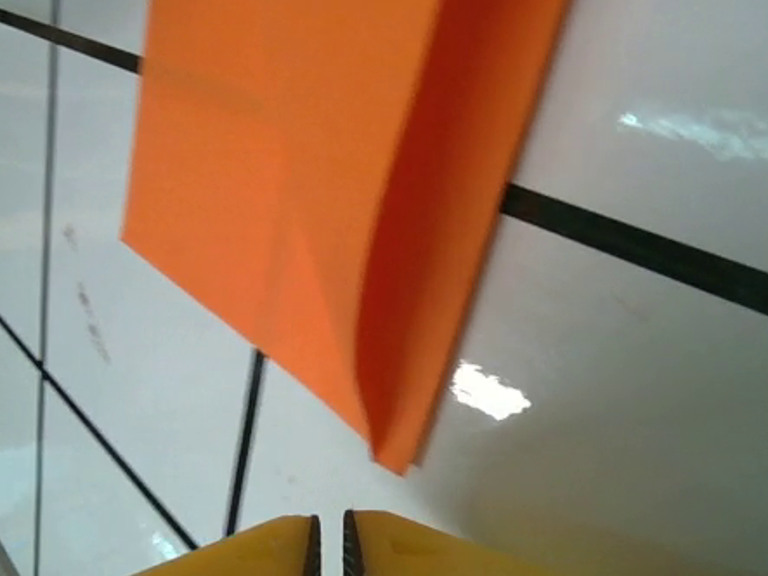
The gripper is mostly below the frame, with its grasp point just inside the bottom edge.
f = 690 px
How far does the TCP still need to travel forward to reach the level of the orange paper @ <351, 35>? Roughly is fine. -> Around 0.04m to go.
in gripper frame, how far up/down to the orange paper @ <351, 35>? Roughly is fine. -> It's 0.06m up.
